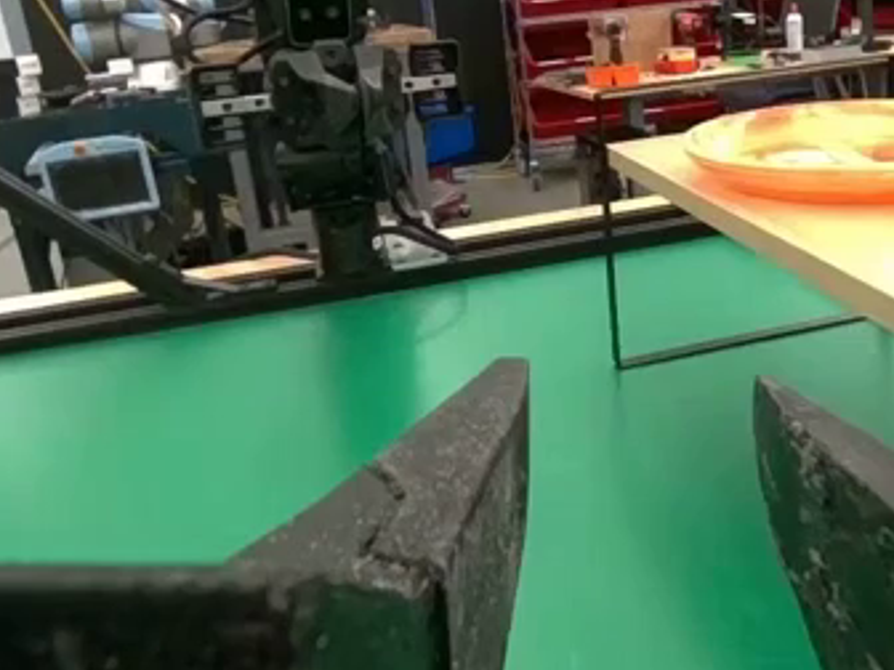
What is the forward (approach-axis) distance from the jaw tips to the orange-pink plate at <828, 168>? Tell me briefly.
22.8 cm in the pointing direction.
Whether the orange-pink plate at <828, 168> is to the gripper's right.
yes
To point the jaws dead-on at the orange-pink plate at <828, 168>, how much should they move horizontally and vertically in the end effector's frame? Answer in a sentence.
Move 9.9 cm right and 3.6 cm down.
